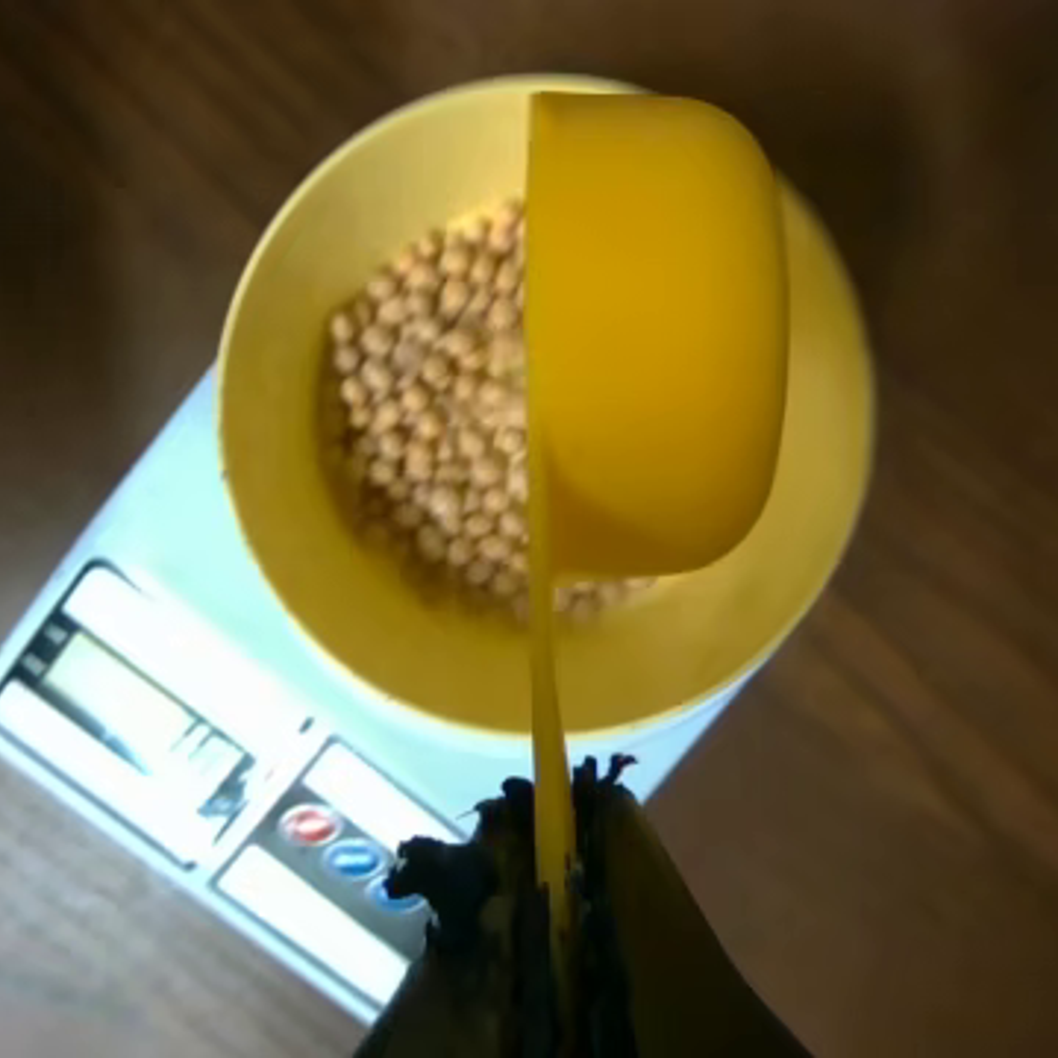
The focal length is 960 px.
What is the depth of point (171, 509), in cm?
23.3
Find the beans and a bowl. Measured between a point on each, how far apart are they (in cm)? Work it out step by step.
Beans: at (427, 398), depth ≈ 20.7 cm
Bowl: at (821, 442), depth ≈ 18.3 cm
Offset in the image plane ≈ 7.9 cm
Depth offset = 20.7 - 18.3 = 2.4 cm
Total distance = √(offset in the image plane² + depth offset²) = √(7.9² + 2.4²) = 8.3 cm
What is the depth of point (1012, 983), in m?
0.28
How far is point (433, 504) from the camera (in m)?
0.21
